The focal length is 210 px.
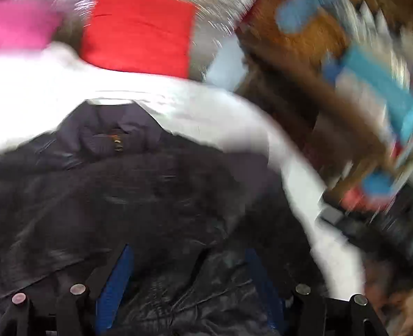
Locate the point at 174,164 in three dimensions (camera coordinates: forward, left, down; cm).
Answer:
(30.7, 4.6, -0.6)

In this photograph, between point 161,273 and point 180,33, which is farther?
point 180,33

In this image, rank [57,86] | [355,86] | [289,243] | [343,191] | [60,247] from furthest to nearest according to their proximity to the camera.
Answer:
[343,191] > [355,86] > [57,86] > [289,243] > [60,247]

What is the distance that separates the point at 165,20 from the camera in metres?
0.652

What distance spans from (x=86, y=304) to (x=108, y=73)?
611mm

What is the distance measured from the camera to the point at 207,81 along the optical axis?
102.6cm

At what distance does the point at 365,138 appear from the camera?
16.92 inches

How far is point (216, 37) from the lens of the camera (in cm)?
83.0

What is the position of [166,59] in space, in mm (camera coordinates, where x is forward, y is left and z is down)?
(673, 131, -386)

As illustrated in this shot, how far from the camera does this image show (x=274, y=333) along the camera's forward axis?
19.1cm

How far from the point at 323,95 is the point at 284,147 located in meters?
0.212

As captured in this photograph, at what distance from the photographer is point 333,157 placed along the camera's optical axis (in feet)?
2.360

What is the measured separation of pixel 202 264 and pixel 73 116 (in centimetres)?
29.7

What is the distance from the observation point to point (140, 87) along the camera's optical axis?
0.529 m

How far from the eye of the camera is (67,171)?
8.77 inches

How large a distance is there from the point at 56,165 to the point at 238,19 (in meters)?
0.920

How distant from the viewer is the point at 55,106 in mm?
339

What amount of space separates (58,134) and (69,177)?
8.3 cm

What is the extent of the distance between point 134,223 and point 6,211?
157 mm

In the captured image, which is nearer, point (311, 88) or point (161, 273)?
point (161, 273)

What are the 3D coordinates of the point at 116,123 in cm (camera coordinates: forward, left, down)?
(32.3, 14.6, -7.6)

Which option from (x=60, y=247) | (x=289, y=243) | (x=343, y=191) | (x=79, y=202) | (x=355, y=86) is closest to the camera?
(x=60, y=247)

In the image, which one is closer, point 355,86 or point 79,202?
point 79,202
